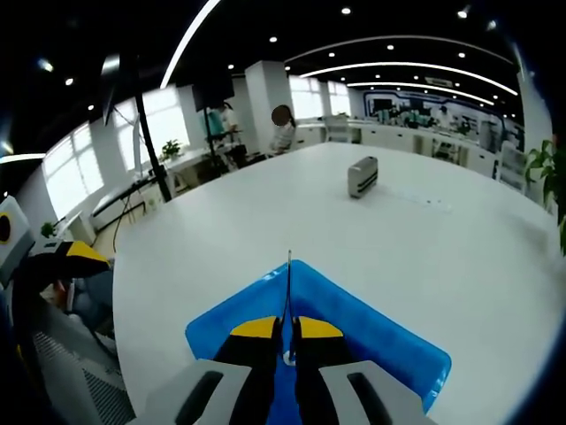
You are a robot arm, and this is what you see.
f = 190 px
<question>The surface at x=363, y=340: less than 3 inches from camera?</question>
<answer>No.</answer>
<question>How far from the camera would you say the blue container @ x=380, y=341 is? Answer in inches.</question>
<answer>4.3</answer>
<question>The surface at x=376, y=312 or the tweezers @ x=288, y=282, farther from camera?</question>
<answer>tweezers @ x=288, y=282</answer>
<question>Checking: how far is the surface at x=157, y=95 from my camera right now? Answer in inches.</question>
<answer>101.8</answer>
